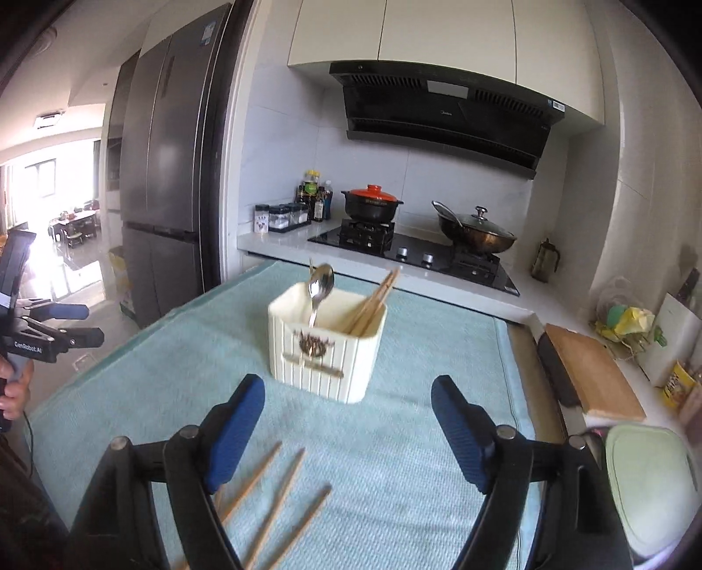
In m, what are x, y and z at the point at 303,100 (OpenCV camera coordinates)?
(-0.199, -0.932, 0.969)

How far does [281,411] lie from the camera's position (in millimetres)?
368

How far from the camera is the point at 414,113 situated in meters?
0.90

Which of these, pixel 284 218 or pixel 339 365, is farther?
pixel 284 218

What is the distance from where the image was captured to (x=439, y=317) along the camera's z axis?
26.70 inches

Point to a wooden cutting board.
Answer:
[592, 368]

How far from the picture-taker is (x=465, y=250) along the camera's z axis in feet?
2.97

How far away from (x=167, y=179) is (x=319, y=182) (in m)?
0.76

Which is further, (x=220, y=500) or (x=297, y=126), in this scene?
(x=297, y=126)

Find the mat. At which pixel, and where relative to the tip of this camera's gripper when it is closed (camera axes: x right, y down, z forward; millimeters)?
[272,504], offset (-85, 191, 104)

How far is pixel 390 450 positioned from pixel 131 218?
1.60 metres

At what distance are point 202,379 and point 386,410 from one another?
0.30m

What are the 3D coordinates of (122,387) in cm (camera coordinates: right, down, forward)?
(-38.0, 14.3, 32.1)

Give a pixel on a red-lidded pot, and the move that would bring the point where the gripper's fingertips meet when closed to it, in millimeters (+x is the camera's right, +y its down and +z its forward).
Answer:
(371, 204), offset (90, -404, 823)

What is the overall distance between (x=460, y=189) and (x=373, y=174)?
42.9 centimetres

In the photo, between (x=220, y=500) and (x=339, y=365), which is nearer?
(x=220, y=500)

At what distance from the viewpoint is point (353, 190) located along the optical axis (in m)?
1.00

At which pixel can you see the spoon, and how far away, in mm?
(318, 292), 444 mm

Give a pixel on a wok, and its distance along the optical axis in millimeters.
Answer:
[474, 230], 800 millimeters

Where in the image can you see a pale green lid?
(650, 482)

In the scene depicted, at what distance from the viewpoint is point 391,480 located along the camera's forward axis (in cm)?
28.4

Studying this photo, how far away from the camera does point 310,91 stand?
0.99 metres

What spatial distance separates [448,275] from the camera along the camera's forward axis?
81.1cm
